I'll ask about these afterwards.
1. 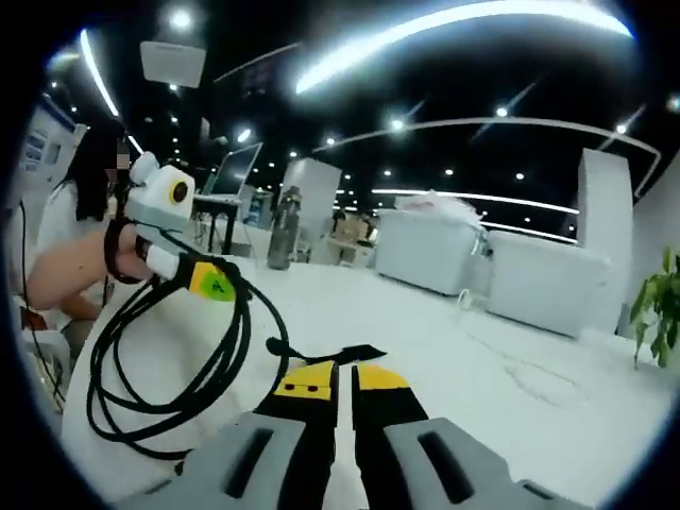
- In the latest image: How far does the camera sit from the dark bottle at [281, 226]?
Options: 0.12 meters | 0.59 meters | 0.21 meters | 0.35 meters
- 0.59 meters
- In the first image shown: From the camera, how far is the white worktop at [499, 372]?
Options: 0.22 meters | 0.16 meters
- 0.22 meters
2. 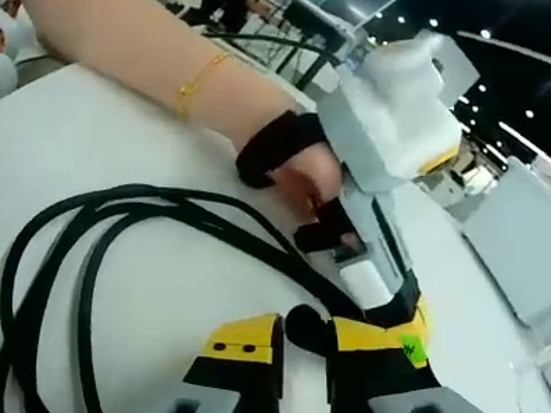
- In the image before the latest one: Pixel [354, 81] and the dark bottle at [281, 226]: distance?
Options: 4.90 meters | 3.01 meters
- 3.01 meters
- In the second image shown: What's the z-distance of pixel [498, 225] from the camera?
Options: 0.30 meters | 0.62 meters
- 0.62 meters
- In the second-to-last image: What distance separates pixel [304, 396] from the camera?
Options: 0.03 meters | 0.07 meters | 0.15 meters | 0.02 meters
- 0.07 meters
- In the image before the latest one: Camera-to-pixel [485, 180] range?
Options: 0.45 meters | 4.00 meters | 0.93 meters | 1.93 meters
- 4.00 meters
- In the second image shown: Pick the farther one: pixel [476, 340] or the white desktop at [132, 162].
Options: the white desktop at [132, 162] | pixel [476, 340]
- pixel [476, 340]
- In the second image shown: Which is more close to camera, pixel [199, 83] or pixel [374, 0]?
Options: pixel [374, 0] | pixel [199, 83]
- pixel [199, 83]
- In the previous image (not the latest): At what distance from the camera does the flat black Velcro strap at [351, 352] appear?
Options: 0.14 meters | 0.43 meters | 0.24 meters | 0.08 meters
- 0.24 meters
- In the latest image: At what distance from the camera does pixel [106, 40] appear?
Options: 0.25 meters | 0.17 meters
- 0.17 meters
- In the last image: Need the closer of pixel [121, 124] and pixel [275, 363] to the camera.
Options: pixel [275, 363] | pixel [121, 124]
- pixel [275, 363]
